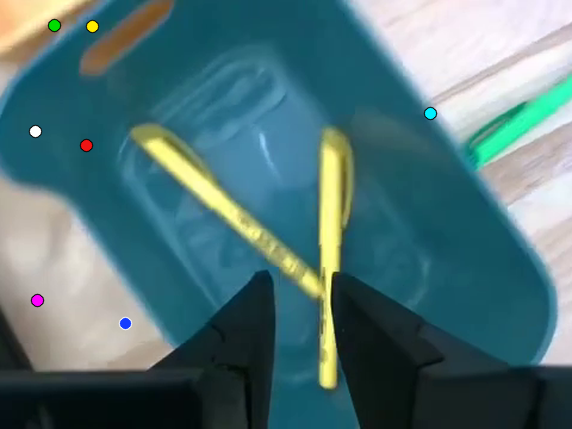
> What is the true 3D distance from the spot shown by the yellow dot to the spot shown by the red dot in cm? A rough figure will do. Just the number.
6
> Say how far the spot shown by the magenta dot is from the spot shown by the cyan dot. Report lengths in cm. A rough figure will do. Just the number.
23
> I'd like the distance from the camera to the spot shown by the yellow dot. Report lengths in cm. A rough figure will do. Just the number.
15
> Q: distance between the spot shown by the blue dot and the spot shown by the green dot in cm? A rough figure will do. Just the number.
16
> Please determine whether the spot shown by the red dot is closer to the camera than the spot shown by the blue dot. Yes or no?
yes
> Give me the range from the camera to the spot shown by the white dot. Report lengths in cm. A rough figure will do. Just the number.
16
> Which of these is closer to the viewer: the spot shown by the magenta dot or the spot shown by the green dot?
spot shown by the green dot
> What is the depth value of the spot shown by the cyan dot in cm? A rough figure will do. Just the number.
14
